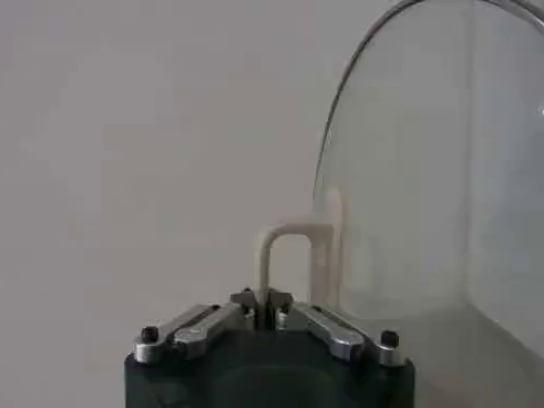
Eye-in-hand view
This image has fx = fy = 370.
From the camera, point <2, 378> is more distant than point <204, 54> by 10.8 centimeters.
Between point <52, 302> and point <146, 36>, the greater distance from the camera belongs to point <52, 302>.
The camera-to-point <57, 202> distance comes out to 58.5 centimeters.
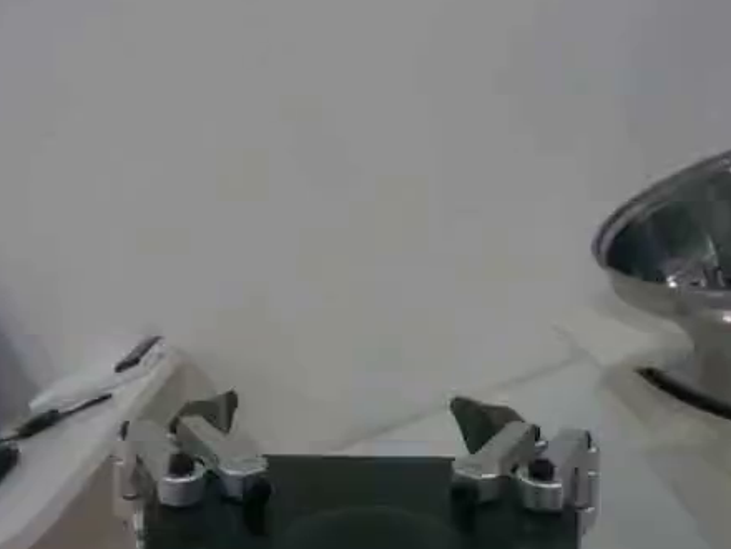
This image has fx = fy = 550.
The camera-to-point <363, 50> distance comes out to 62.6 centimeters.
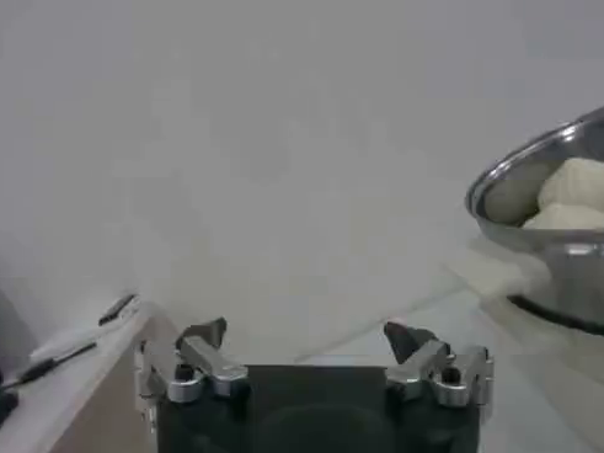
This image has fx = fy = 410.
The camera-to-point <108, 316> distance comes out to 62.9 centimeters.
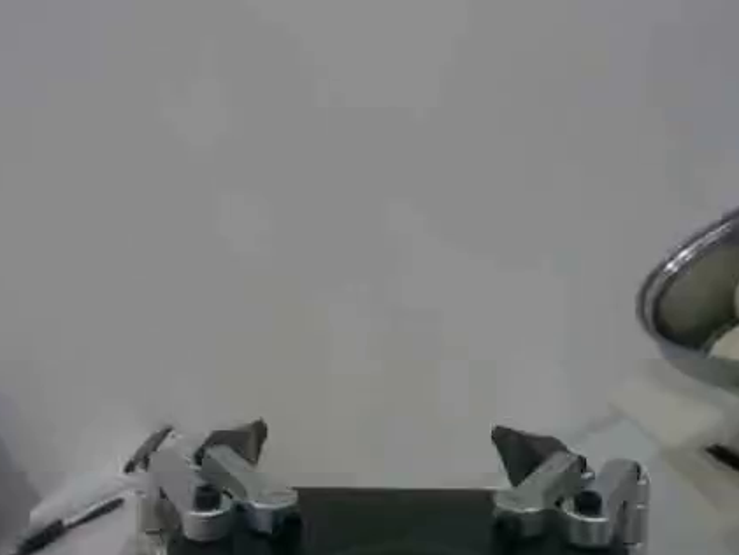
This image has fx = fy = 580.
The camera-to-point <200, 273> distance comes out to 67.9 centimeters.
